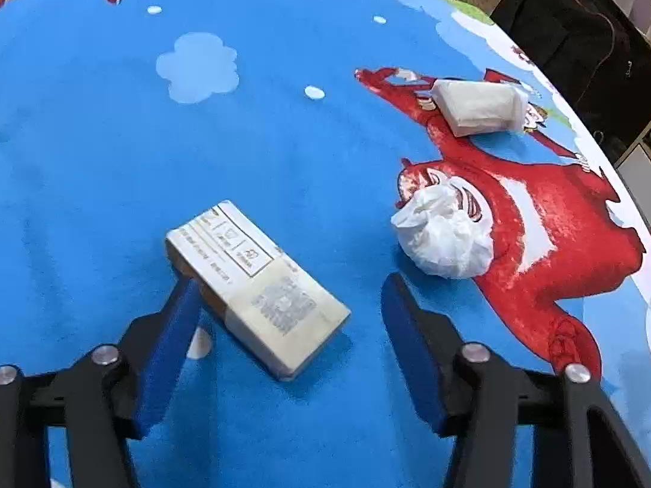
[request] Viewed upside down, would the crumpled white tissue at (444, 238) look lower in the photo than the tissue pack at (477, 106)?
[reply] no
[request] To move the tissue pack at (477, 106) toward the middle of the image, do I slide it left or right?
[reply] left
